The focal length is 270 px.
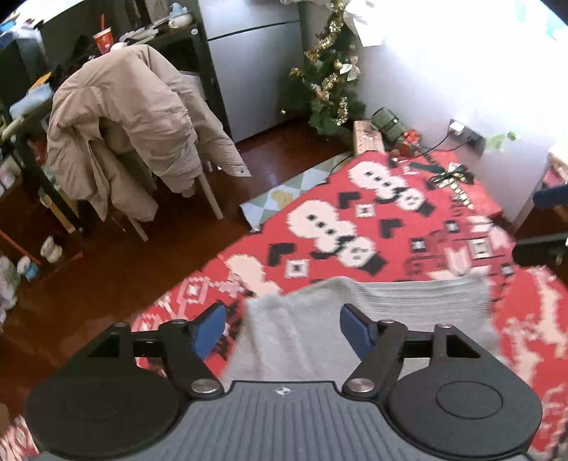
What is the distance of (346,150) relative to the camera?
4.226ft

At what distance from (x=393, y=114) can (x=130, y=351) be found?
1.241 metres

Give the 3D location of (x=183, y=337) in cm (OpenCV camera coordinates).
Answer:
(-3.5, 3.3, 8.3)

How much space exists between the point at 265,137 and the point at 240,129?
0.598ft

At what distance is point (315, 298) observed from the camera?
28.2 centimetres

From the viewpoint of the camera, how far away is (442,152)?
867 millimetres

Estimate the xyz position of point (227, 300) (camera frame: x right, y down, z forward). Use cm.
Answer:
(-6.7, 6.8, 30.2)

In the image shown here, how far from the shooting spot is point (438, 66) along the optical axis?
2.340 ft

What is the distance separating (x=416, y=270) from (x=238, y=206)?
945 millimetres

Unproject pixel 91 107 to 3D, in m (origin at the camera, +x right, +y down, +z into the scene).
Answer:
(-0.539, -0.383, 0.512)

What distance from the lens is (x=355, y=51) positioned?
97.9cm

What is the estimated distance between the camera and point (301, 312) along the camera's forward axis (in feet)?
0.894

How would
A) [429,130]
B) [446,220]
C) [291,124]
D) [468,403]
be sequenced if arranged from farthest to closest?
[291,124] > [429,130] > [446,220] > [468,403]

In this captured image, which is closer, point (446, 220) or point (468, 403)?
point (468, 403)

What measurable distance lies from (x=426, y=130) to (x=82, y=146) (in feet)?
4.451

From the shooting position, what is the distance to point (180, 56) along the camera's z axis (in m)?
0.897

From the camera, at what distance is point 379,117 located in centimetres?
104.1

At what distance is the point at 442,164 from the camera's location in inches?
31.85

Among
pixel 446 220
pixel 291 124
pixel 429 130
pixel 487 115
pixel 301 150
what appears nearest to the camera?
pixel 446 220

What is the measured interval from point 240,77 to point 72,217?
48.60 inches

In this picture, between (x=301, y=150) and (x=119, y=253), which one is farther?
(x=301, y=150)

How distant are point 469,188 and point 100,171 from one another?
1.236m

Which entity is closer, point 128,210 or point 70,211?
point 128,210
